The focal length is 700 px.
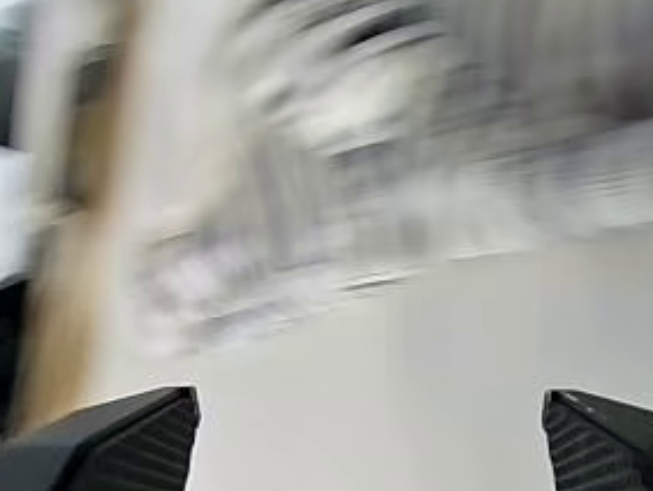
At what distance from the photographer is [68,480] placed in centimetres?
6.5

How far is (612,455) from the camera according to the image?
0.071m

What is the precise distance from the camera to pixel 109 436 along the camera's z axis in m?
0.075

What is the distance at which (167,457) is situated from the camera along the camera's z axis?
0.295 ft
